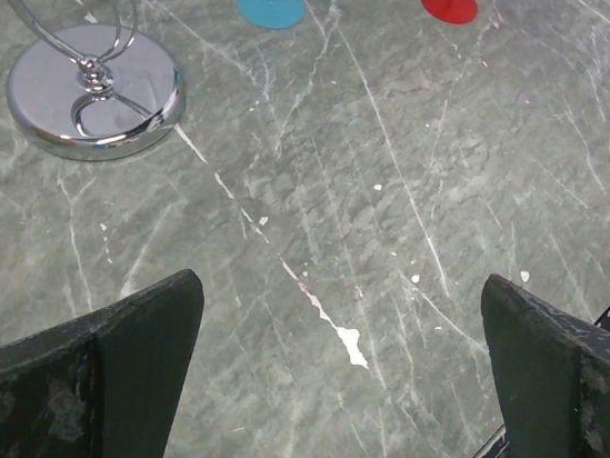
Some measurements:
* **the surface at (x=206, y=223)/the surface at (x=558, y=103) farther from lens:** the surface at (x=558, y=103)
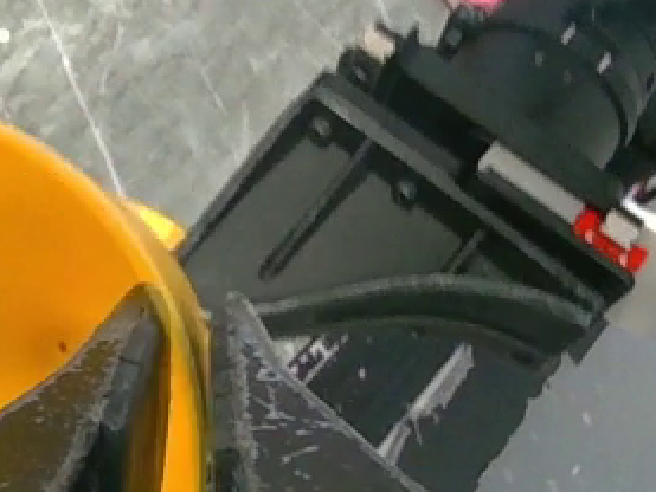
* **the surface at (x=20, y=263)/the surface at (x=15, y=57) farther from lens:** the surface at (x=15, y=57)
